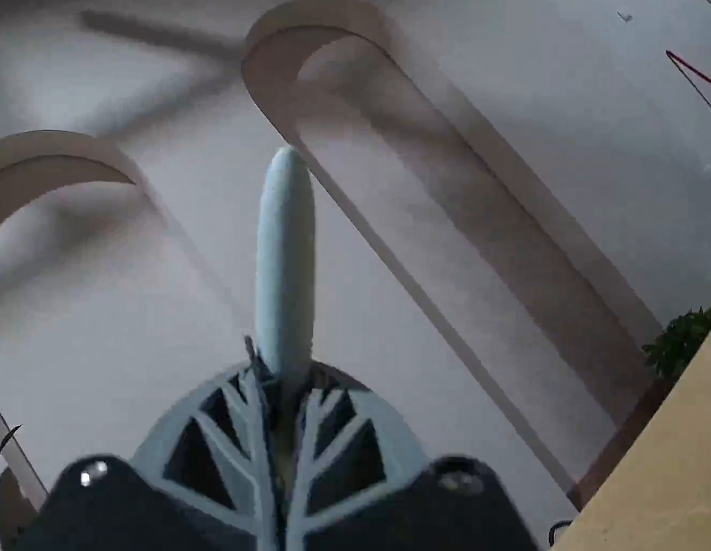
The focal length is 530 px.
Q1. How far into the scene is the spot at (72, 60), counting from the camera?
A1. 1.70 m

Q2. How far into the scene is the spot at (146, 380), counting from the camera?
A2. 1.67 m

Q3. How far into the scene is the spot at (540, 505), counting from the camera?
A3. 1.75 m

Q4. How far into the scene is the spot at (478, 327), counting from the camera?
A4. 2.08 m

